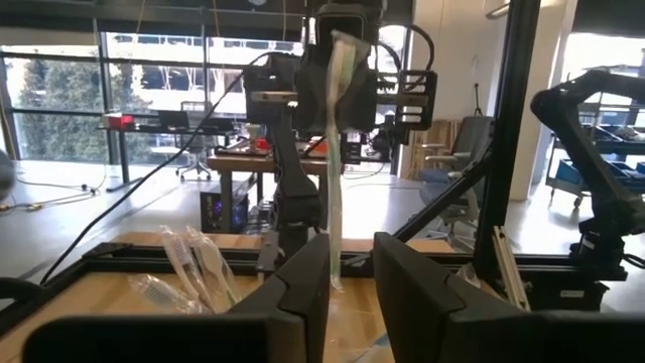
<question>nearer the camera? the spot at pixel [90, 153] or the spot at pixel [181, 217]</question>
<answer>the spot at pixel [181, 217]</answer>
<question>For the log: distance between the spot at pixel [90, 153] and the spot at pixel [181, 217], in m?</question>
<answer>2.23 metres</answer>
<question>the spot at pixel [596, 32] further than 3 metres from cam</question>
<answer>yes</answer>
